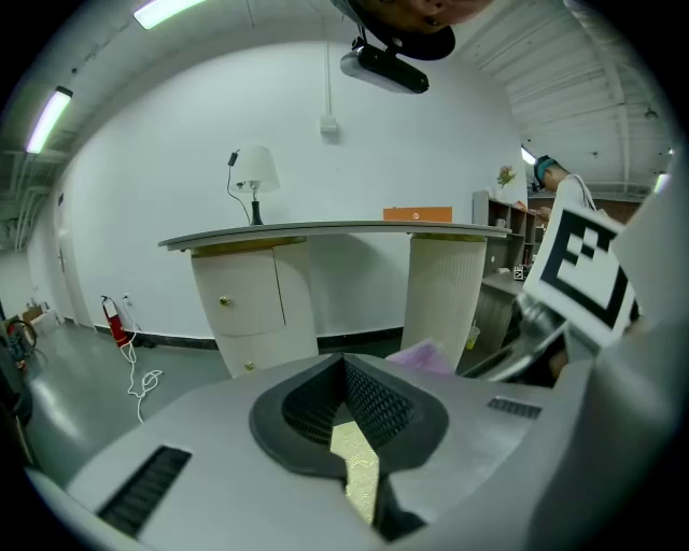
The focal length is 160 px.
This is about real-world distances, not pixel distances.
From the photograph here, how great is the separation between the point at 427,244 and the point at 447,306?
216 millimetres

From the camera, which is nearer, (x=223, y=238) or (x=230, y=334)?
(x=223, y=238)

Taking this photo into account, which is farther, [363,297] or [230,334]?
[363,297]

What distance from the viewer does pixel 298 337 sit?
50.6 centimetres

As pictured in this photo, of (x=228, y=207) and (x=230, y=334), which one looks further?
(x=228, y=207)

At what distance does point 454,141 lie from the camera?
2.605 ft

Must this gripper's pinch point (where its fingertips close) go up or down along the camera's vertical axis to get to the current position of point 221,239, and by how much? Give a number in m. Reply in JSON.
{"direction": "up", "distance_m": 0.126}

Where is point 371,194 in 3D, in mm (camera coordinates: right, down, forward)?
(170, -453, 841)

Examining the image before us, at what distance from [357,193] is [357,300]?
62.2 cm

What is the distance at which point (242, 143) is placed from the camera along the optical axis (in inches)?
26.34

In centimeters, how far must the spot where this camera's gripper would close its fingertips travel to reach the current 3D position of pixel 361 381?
3.0

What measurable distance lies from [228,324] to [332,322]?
0.682 m

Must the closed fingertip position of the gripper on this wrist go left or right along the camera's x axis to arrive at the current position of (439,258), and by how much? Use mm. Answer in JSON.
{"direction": "right", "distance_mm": 300}

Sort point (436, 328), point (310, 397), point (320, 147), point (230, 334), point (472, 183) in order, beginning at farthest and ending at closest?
point (472, 183)
point (320, 147)
point (436, 328)
point (230, 334)
point (310, 397)

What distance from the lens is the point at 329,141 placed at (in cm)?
73.7

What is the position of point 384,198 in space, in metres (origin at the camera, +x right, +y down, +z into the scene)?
(0.246, -0.437, 0.855)

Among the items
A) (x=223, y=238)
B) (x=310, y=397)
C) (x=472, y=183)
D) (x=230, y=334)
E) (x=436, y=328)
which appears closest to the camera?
(x=310, y=397)

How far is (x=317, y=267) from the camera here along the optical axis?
890 millimetres

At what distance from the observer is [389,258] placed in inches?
36.55

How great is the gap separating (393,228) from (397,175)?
689 mm

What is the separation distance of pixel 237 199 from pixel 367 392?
99.8cm

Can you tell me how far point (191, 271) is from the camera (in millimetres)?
800

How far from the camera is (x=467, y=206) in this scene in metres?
0.921

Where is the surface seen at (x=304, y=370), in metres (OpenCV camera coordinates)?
(-0.020, 0.052, 0.080)

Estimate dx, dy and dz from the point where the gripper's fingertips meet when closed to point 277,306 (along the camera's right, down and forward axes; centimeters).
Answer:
(-18.3, 3.0, 31.4)

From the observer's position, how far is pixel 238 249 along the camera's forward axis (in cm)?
34.3
